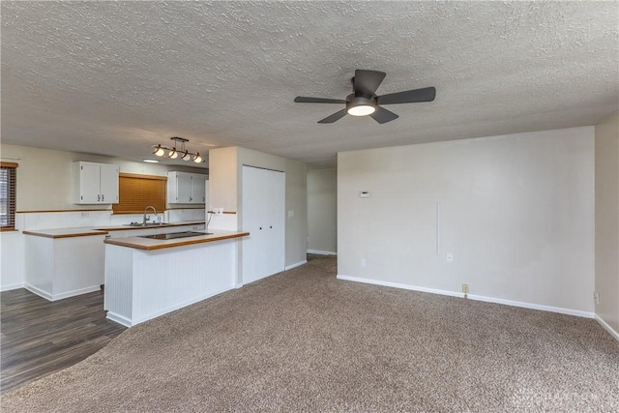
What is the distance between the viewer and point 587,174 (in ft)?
10.6

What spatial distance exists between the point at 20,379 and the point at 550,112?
5211mm

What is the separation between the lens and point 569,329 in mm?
2939

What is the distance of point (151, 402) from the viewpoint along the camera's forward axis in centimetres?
184

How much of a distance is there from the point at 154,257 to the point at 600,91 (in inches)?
180

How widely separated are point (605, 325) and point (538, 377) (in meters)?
1.61

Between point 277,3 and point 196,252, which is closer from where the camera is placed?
point 277,3

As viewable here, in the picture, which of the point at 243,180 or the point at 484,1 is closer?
the point at 484,1

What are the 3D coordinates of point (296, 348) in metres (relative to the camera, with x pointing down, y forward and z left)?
(1.31, 2.54, 0.12)

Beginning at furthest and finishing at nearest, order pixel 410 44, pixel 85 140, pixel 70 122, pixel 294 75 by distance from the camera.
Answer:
pixel 85 140
pixel 70 122
pixel 294 75
pixel 410 44

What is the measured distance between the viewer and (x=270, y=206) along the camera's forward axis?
510cm

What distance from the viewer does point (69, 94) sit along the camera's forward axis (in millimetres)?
2256

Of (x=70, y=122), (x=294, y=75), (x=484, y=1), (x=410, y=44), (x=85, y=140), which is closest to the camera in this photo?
(x=484, y=1)

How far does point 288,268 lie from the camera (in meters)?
5.55

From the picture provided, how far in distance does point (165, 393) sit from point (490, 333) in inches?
119

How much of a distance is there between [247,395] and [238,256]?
2653 millimetres

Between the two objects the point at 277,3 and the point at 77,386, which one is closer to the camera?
the point at 277,3

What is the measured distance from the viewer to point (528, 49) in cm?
163

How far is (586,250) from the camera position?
327 centimetres

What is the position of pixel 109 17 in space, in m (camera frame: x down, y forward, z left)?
(-0.91, 1.33, 0.96)

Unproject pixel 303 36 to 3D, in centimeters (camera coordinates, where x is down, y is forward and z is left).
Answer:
(-93, 150, 3)

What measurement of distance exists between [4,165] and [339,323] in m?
5.44

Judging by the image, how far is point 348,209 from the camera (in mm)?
4848
